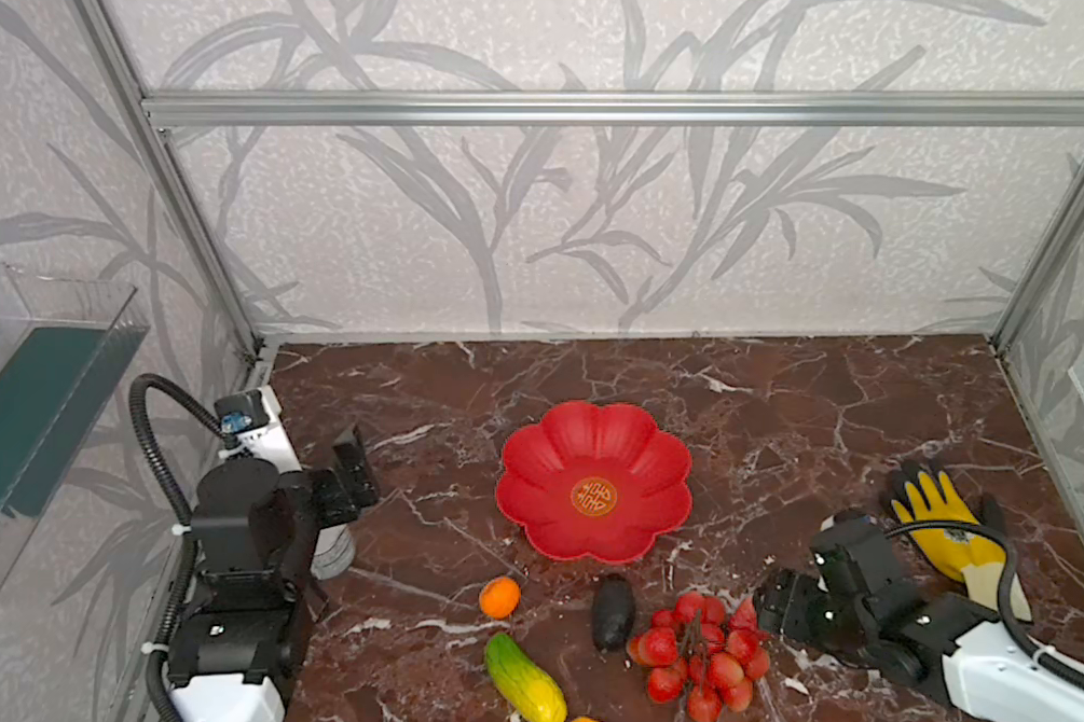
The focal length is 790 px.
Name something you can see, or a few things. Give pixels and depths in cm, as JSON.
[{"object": "dark fake avocado", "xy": [614, 598], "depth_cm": 92.6}]
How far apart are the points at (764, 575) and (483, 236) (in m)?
0.605
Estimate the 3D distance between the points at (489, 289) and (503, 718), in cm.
62.7
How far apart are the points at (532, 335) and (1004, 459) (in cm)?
71.4
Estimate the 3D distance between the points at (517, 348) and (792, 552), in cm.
51.4
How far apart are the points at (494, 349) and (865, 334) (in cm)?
58.7
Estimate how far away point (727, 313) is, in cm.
124.8
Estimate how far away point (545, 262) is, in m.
1.177
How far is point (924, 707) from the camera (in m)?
0.881
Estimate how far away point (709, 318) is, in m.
1.253
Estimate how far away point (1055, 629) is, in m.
0.940
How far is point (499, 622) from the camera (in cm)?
93.9
